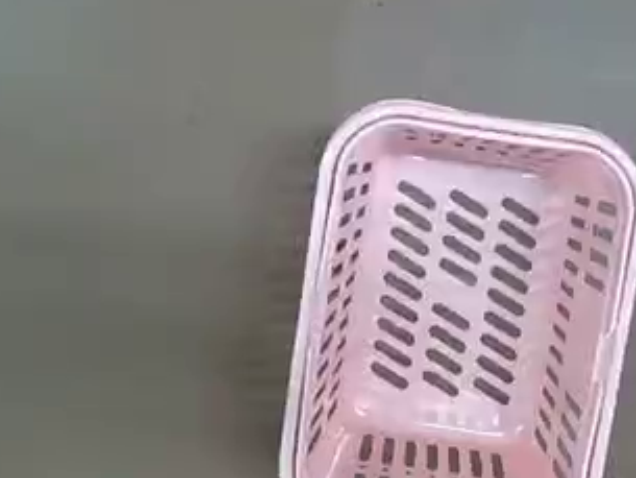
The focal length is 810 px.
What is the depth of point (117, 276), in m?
0.64
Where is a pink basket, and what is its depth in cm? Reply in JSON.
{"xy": [478, 239], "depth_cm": 63.7}
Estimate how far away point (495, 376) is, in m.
0.65
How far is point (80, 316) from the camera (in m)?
0.64
